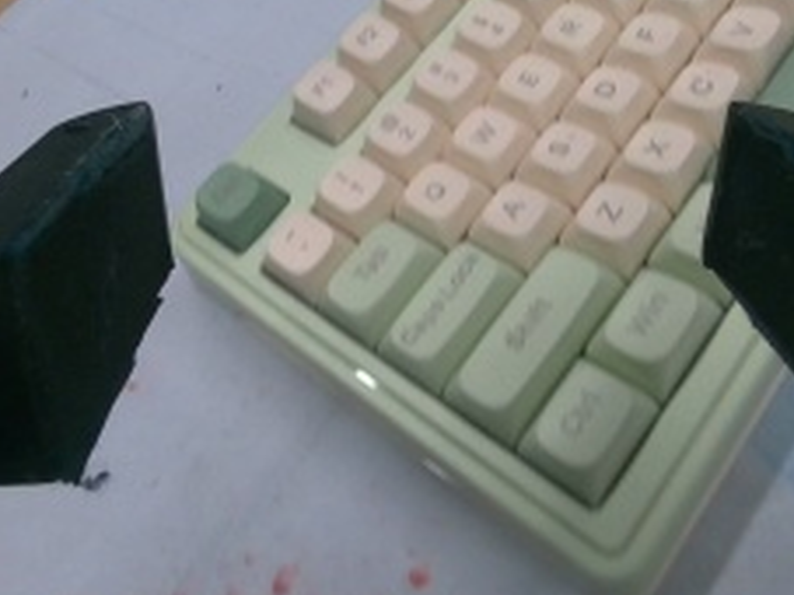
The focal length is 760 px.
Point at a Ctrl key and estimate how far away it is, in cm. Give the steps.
Location: (596, 418)
Edges: (556, 479), (620, 383)
Apparent size = √((620 - 556)² + (479 - 383)²) = 115 px
True size ≈ 2.1 cm
Distance from the camera = focal length · true size / apparent size = 760 · 2.1 / 115 = 13.9 cm
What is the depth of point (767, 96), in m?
0.165
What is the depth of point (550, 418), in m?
0.142
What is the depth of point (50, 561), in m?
0.193
